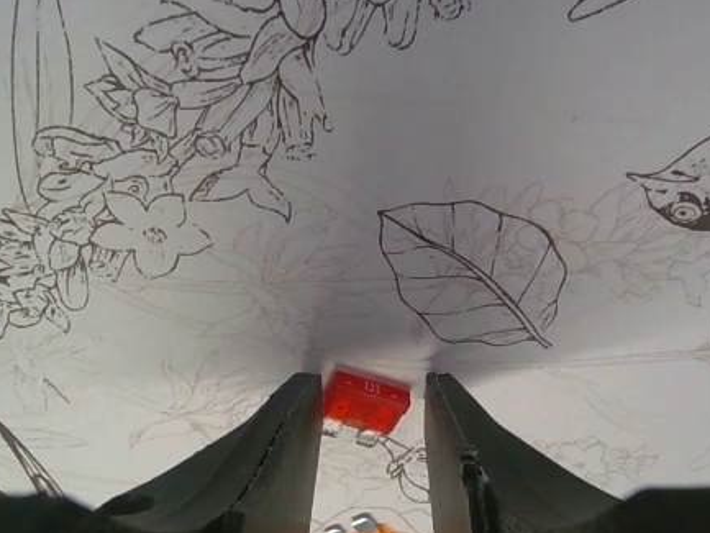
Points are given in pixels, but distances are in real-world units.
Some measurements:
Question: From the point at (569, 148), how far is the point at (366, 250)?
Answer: approx. 45 mm

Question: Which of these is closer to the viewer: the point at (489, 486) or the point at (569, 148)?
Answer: the point at (489, 486)

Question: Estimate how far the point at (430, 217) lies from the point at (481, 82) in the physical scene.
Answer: approx. 28 mm

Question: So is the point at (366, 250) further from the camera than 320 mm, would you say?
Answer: no

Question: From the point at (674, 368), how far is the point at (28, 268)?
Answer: approx. 146 mm

